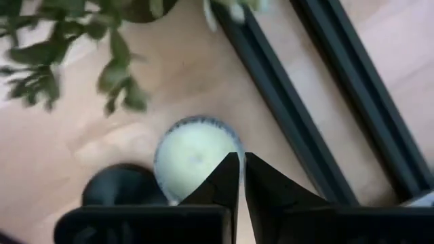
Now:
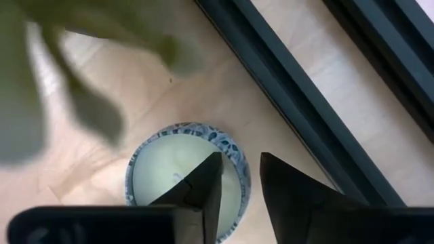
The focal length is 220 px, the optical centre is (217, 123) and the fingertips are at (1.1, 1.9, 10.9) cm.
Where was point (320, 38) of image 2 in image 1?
[297, 46]
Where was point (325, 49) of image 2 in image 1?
[300, 54]
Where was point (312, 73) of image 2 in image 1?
[290, 70]
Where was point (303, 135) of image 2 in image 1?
[282, 119]
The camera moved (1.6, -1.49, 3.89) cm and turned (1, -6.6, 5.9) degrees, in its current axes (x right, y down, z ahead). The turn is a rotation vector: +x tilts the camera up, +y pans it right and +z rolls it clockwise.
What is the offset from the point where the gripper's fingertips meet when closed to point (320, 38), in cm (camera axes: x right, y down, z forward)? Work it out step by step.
Match in image 1: (297, 46)
Lens distortion: small
With the camera's turn undone = (297, 46) rotated by (-1, 6.6, -5.9) degrees = (318, 37)
Disparity in x = 318 - 320 = -2 px, too small to triangulate
Estimated depth ~ 10.8 cm
Right of the camera = (x - centre x) * depth / focal length = (320 - 217) * 10.8 / 220 = 5.1 cm
Down from the camera = (y - centre y) * depth / focal length = (38 - 123) * 10.8 / 220 = -4.2 cm
From the fingertips = (right, down, depth) - fingertips = (5.1, -4.2, 10.8) - (1.1, 1.9, 10.9) = (4.0, -6.1, -0.1) cm
Would closing now pinch that exact spot? no
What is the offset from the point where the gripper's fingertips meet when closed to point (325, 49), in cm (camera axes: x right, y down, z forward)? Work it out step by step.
Match in image 1: (300, 54)
Lens distortion: small
With the camera's turn undone = (300, 54) rotated by (-1, 6.6, -5.9) degrees = (322, 45)
Disparity in y = 45 - 49 = -4 px, too small to triangulate
Estimated depth ~ 10.8 cm
Right of the camera = (x - centre x) * depth / focal length = (325 - 217) * 10.8 / 220 = 5.3 cm
Down from the camera = (y - centre y) * depth / focal length = (49 - 123) * 10.8 / 220 = -3.6 cm
From the fingertips = (right, down, depth) - fingertips = (5.3, -3.6, 10.8) - (1.1, 1.9, 10.9) = (4.2, -5.5, -0.1) cm
Would closing now pinch that exact spot? no
